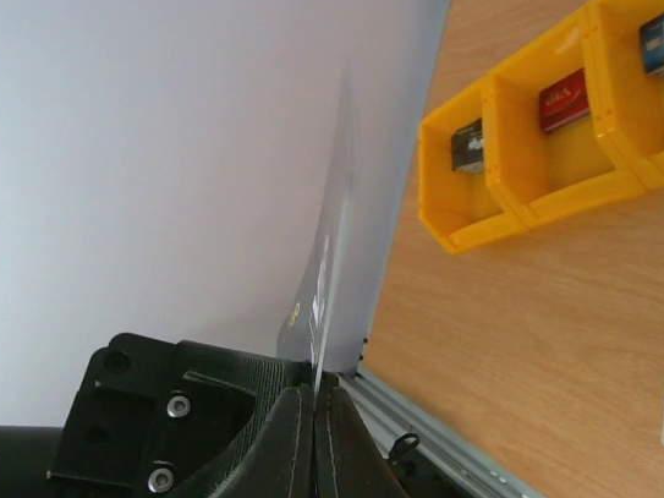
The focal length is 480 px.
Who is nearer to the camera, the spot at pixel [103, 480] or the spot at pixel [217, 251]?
the spot at pixel [103, 480]
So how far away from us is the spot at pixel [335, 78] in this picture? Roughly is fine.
31in
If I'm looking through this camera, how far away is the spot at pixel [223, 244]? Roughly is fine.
29in
